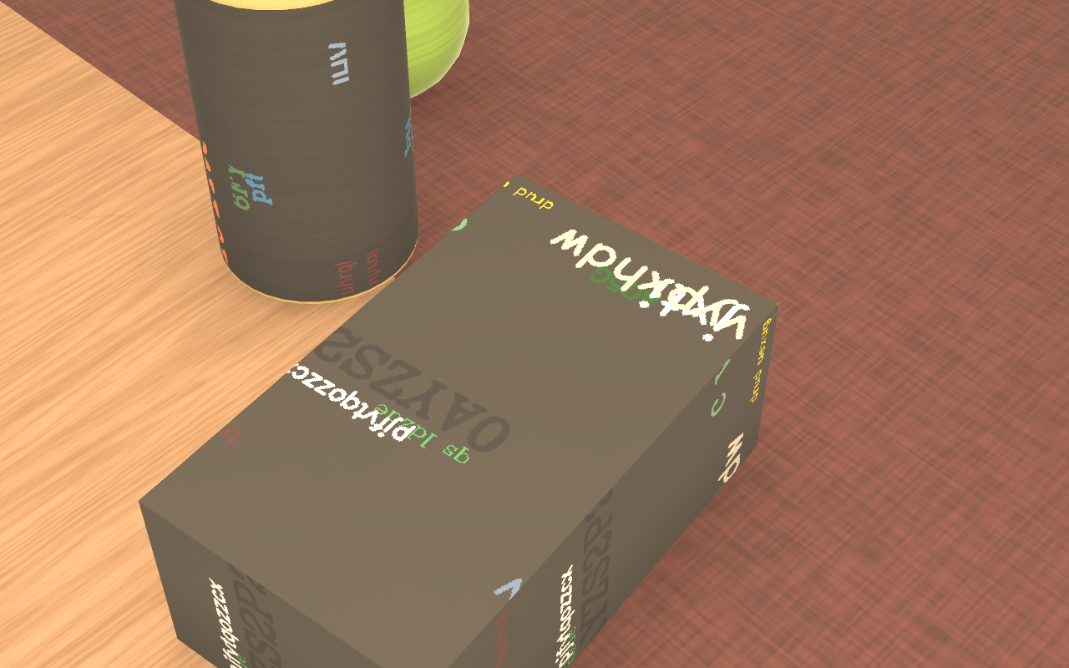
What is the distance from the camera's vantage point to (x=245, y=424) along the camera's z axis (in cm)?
41.1

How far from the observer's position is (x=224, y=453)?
405 millimetres

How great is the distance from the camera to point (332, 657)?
0.378 meters

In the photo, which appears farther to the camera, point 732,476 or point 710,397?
point 732,476

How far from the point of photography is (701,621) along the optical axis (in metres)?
0.447

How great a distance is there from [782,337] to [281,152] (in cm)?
16.9

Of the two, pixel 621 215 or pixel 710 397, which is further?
pixel 621 215

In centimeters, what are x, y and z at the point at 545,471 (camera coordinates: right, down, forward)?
(0.3, 3.4, 40.1)

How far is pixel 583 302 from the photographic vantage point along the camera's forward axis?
0.441 meters

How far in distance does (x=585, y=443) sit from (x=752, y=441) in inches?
3.53

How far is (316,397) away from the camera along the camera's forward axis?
41.7 cm

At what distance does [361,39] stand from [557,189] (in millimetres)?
129

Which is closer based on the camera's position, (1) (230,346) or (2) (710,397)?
(2) (710,397)

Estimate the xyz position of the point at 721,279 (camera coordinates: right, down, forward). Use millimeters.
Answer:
(51, -15, 447)

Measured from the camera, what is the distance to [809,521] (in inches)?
18.53

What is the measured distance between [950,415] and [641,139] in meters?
0.158

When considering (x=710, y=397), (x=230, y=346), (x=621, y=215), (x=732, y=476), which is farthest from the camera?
(x=621, y=215)

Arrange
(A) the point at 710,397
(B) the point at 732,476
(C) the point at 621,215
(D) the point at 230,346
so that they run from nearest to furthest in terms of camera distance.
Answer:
(A) the point at 710,397, (B) the point at 732,476, (D) the point at 230,346, (C) the point at 621,215

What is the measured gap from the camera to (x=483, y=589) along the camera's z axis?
0.377m

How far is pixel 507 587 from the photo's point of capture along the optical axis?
1.238 feet

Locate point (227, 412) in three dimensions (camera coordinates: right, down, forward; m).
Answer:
(-0.093, 0.024, 0.496)

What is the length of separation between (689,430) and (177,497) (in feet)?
0.433

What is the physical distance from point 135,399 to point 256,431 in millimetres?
104
